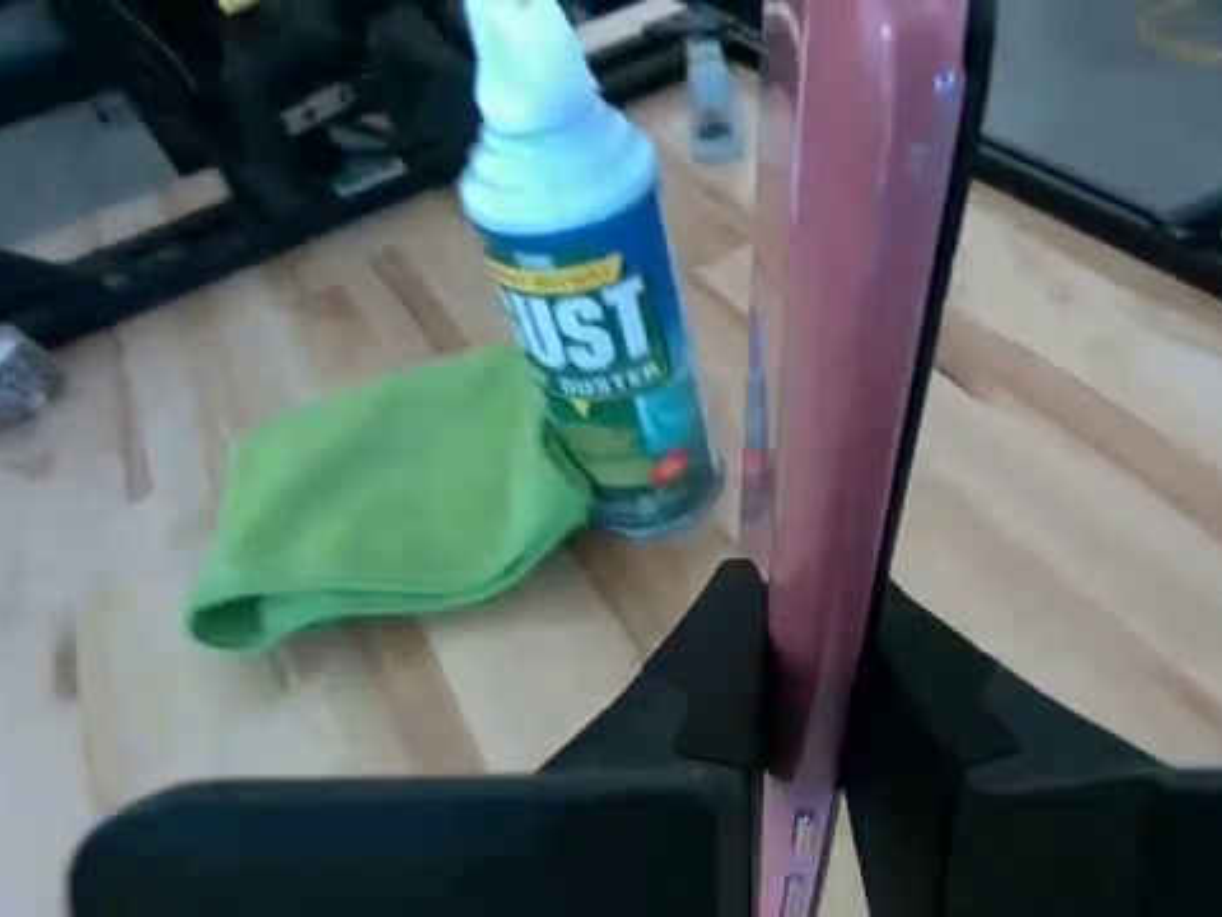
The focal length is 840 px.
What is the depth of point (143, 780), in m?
0.319
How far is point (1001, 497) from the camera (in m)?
0.354
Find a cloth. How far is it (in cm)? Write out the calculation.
Location: (408, 495)
Edges: (208, 564), (555, 448)
Apparent span = sqrt((555 - 208)^2 + (564 - 448)^2) = 366 px
Physical span: about 15.8 cm
Distance = focal length * physical span / apparent span = 840 * 15.8 / 366 = 36.3 cm
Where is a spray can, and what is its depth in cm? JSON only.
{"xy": [561, 177], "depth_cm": 24.5}
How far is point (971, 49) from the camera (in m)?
0.051
